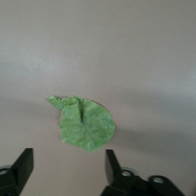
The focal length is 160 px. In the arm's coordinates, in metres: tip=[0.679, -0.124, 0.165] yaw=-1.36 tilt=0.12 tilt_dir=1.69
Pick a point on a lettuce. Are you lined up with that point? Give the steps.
Lettuce: at (86, 126)
Going straight down, the gripper lands at: (84, 123)
Offset right in the picture ≈ 0.004 m
Offset up in the picture ≈ -0.007 m
Picture right, in the arm's axes = (cos(yaw), sin(yaw)) = (cos(-1.36), sin(-1.36)) = (0.209, -0.978)
Picture up, in the arm's axes = (-sin(yaw), cos(yaw)) = (0.978, 0.209)
Move = offset right × picture right + offset up × picture up = 0.004 × (0.209, -0.978) + (-0.007) × (0.978, 0.209) = (-0.006, -0.005) m
Goal = tip + move = (0.679, -0.124) + (-0.006, -0.005) = (0.673, -0.129) m
Distance to move = √((-0.006)² + (-0.005)²) = 0.008 m
Lined up (within 0.02 m)? 0.008 < 0.02, so yes
